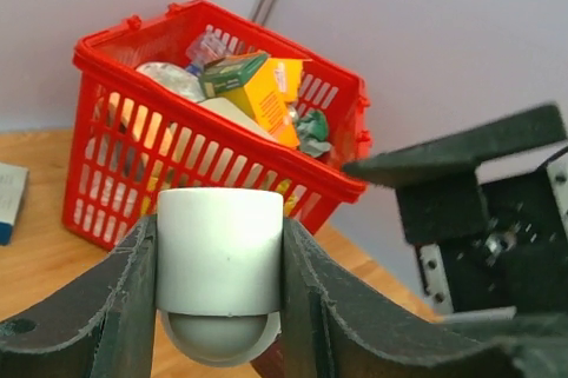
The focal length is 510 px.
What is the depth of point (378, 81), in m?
0.891
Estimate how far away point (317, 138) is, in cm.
75.2
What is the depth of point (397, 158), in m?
0.263
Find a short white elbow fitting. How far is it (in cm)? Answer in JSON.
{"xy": [218, 221], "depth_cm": 12.3}
